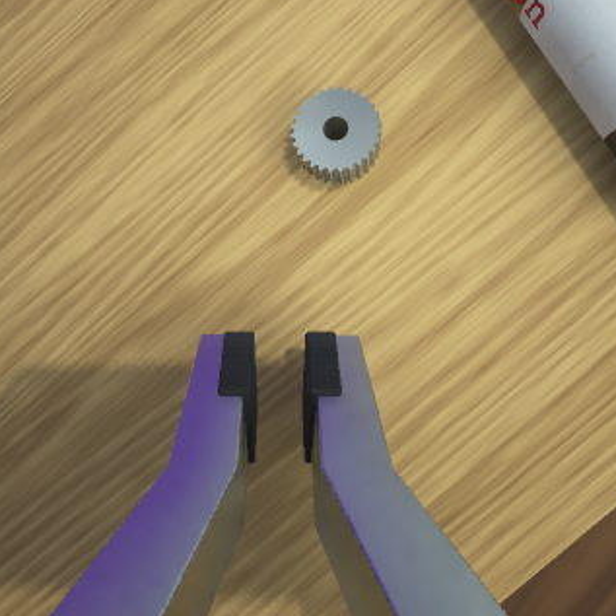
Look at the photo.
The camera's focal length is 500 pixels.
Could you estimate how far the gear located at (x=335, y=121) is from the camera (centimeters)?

About 11 centimeters.

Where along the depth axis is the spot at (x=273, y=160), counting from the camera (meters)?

About 0.12 meters.

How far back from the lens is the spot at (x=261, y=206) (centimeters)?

About 12 centimeters.

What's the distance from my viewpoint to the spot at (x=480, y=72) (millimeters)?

About 117 millimeters.

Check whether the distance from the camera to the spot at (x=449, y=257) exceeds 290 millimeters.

No.

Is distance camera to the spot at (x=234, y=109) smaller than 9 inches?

Yes.

